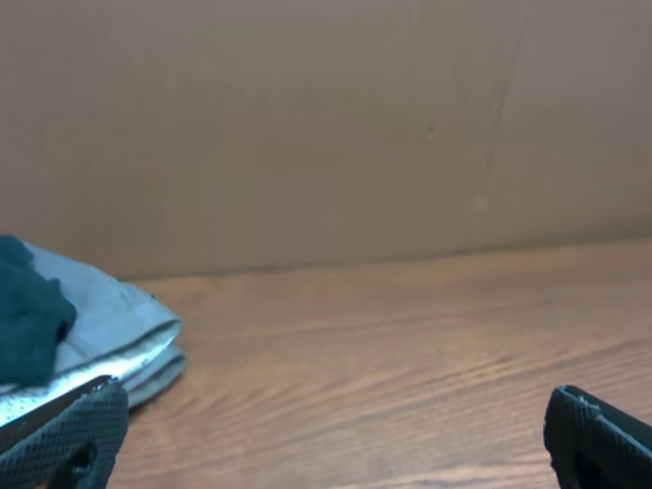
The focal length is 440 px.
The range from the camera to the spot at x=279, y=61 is 53.2 centimetres.
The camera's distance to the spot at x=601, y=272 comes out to 64.4 centimetres.
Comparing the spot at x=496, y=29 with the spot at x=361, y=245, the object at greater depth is the spot at x=361, y=245.
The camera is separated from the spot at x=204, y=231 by 62.4 centimetres.
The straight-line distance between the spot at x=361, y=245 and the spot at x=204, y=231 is 23.1 centimetres.
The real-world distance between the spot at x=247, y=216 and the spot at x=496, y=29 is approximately 40.8 centimetres.
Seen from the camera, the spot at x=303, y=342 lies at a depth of 50.2 centimetres.
